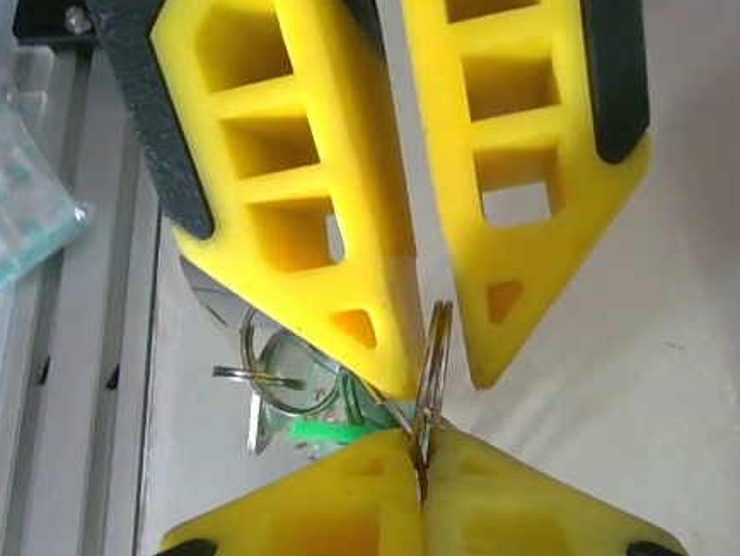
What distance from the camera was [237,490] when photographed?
275 mm

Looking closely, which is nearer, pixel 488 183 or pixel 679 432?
pixel 488 183

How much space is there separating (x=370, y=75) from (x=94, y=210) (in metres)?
0.253

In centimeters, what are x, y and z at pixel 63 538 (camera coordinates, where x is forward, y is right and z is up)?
(27.1, -11.7, -9.9)

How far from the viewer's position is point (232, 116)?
8.0cm

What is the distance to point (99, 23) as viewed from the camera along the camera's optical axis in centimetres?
7.8

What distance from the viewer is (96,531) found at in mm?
271

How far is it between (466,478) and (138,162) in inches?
11.48

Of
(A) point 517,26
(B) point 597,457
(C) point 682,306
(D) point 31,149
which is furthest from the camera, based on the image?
(D) point 31,149

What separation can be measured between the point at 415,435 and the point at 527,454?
0.202 meters

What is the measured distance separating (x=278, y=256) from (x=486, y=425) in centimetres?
21.2

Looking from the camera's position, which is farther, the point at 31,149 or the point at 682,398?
the point at 31,149

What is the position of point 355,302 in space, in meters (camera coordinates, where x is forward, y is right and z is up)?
(0.086, -0.002, -0.003)

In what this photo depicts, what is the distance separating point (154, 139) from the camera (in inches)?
3.23

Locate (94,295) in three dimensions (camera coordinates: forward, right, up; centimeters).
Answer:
(30.6, -12.2, -0.7)

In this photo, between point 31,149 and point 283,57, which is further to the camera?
point 31,149

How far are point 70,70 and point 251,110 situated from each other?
31.9 centimetres

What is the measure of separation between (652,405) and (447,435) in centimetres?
22.2

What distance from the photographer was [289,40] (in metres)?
0.076

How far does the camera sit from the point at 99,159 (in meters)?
0.331

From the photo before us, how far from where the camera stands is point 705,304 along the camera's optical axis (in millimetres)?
295

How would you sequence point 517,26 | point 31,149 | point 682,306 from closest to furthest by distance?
1. point 517,26
2. point 682,306
3. point 31,149

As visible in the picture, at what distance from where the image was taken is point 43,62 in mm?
350
